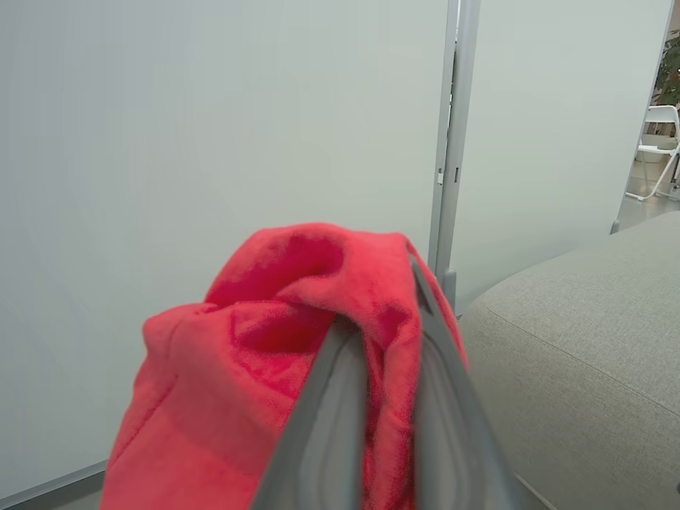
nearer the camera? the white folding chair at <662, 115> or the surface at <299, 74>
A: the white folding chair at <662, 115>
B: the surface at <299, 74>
B: the surface at <299, 74>

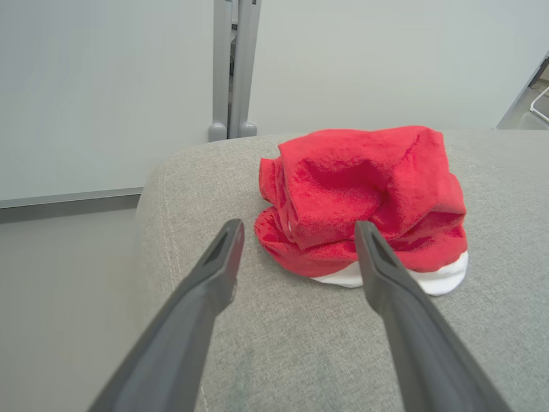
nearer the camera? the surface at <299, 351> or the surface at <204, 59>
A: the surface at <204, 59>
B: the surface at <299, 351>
B: the surface at <299, 351>

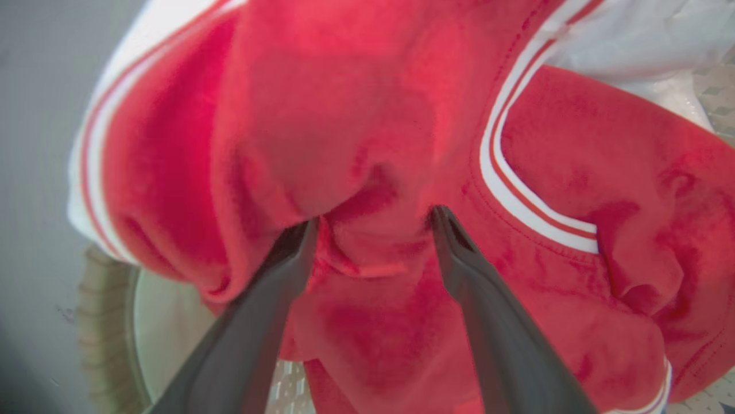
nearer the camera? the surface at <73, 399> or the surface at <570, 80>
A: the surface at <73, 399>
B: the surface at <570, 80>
B: the surface at <570, 80>

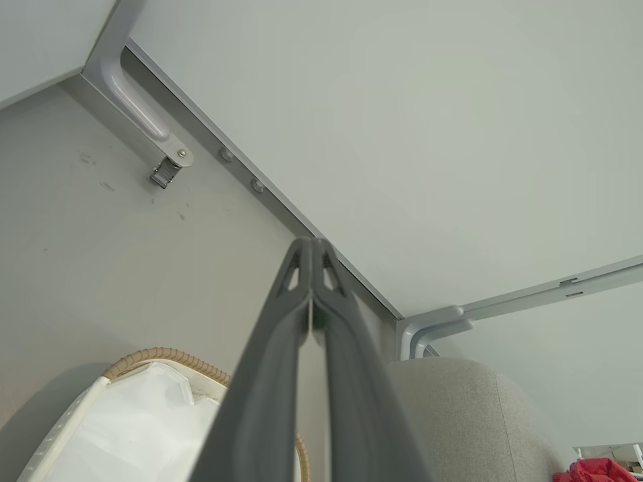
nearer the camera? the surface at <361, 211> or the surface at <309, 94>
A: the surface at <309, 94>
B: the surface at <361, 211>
A: the surface at <309, 94>

